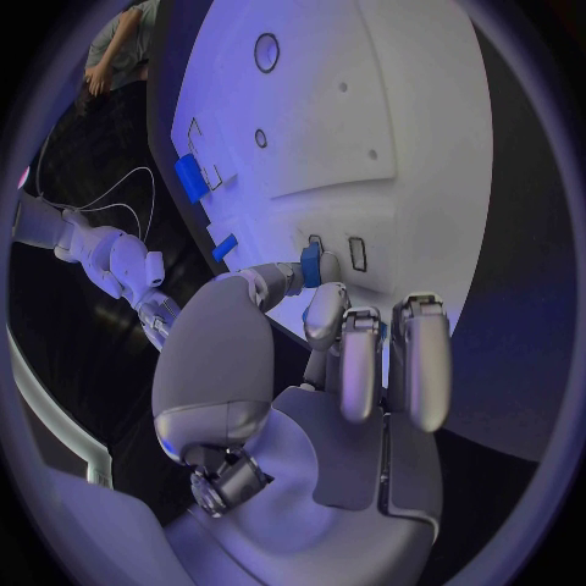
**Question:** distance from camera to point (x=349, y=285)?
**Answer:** 14.0 cm

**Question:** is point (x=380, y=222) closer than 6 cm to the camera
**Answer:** Nope

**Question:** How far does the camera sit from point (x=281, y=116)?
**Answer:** 8.5 cm

